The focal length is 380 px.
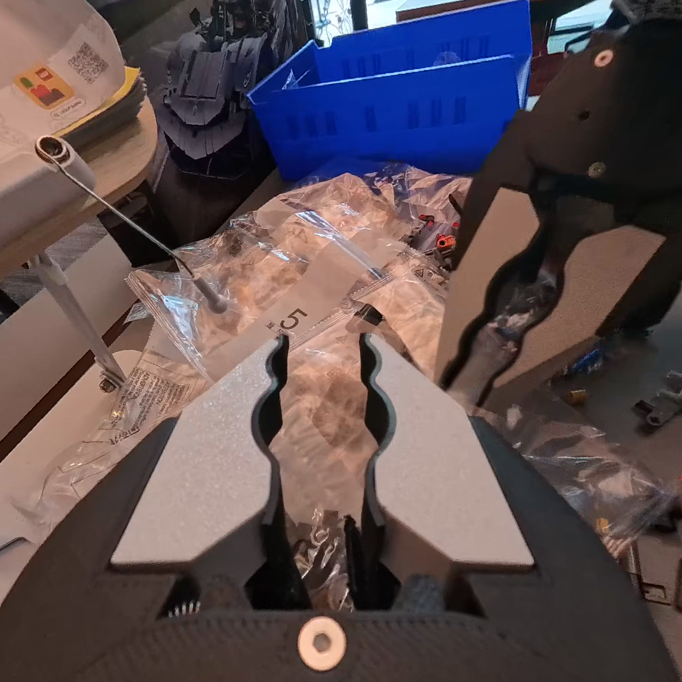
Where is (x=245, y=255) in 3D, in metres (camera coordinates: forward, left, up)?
(0.349, 0.087, 0.075)

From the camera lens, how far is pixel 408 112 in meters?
0.42

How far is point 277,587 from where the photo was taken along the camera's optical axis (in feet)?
0.57

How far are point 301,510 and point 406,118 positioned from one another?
0.40 metres

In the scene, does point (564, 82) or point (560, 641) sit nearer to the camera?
point (560, 641)

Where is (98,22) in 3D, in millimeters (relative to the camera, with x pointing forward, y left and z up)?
(174, 105, 135)

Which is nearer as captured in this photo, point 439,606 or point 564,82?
point 439,606

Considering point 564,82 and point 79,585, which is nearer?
point 79,585

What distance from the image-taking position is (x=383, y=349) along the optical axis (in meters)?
0.12

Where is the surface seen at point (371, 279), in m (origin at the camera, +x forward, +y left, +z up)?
(0.290, -0.021, 0.043)

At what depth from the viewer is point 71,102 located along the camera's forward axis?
0.17 metres

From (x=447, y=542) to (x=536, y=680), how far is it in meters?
0.02

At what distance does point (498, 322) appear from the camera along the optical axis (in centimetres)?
27.0

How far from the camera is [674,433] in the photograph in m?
0.21

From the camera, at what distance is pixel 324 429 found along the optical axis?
0.23m

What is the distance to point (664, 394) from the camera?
22.3 cm

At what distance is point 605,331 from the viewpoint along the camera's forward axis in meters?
0.16

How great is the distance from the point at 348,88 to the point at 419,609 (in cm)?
47.1

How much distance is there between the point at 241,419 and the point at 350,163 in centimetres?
42.6

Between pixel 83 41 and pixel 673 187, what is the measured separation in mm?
245

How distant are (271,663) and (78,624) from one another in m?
0.03
